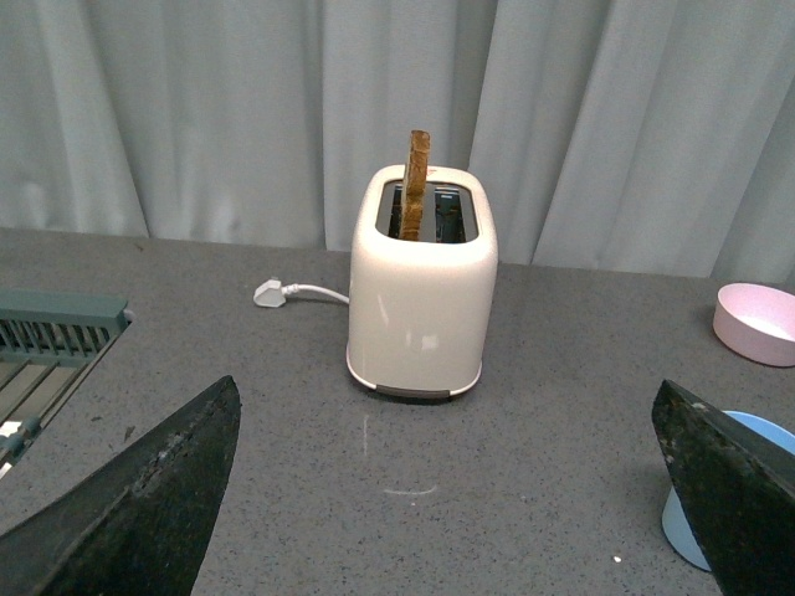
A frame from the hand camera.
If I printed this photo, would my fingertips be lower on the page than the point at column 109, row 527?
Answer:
No.
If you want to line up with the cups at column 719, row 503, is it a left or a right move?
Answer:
Right.
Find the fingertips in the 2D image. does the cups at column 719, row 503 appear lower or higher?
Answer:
Lower.
